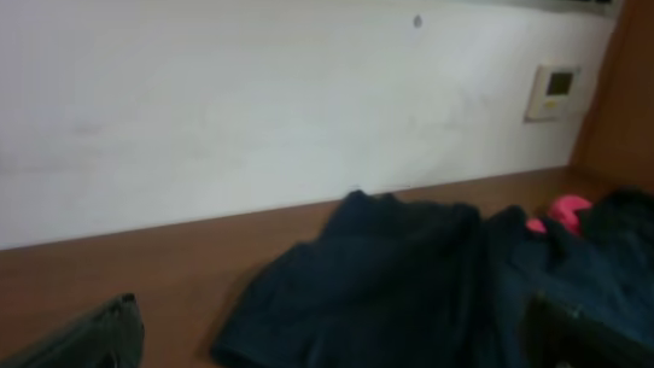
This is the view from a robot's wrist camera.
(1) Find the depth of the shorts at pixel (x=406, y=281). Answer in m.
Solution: 0.511 m
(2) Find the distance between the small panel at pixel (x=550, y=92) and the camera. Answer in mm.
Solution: 895 mm
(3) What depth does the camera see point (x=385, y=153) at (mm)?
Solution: 773 mm
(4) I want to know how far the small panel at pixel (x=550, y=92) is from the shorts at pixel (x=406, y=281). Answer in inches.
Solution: 26.2 in
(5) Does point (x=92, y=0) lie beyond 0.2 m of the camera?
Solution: yep
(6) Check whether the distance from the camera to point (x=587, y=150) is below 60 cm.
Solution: nope
